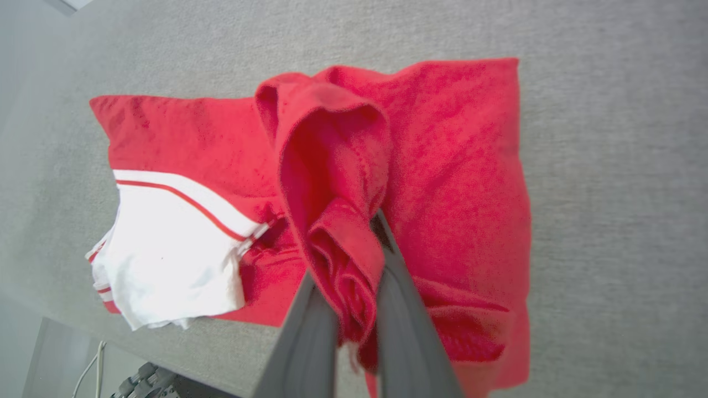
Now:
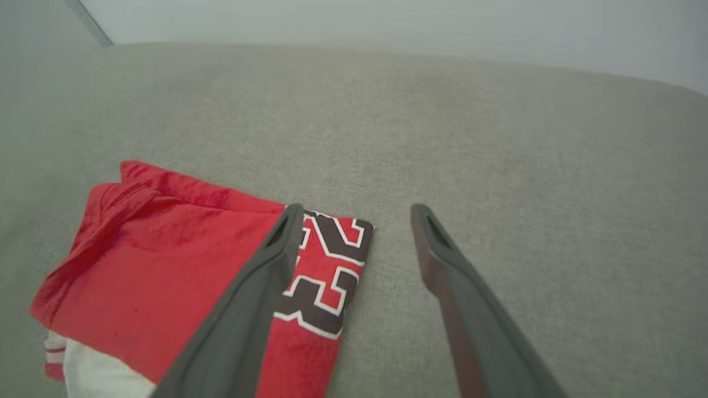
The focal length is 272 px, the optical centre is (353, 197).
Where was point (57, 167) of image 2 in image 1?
[60, 138]
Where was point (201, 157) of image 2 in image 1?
[174, 78]
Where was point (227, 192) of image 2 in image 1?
[202, 102]
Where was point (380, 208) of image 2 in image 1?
[373, 64]
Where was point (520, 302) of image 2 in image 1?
[571, 123]
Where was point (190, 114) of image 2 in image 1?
[154, 41]
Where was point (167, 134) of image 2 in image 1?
[139, 69]
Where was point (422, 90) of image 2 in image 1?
out of view
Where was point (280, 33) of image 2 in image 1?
out of view
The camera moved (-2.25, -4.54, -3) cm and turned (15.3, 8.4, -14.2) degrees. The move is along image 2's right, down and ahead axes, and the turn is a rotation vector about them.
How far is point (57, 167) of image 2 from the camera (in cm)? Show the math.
Same point in image 1: (60, 138)
Lens distortion: too large to triangulate
Depth by eye ≈ 29.4 cm
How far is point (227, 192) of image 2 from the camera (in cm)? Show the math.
Same point in image 1: (202, 102)
Lens distortion: small
With the camera's turn undone = (202, 102) rotated by (-15.3, -8.4, 14.2) degrees = (180, 134)
Shift in y = 134 - 192 = -58 px
Pixels from centre = 134 - 197 = -63 px
Depth = (focal length · move down - pixels from centre · move ahead) / shift = (272 · (-4.54) - (-63) · (-3)) / (-58) = (-1234.88 - 189) / (-58) = -1423.88 / (-58) = 24.5 cm
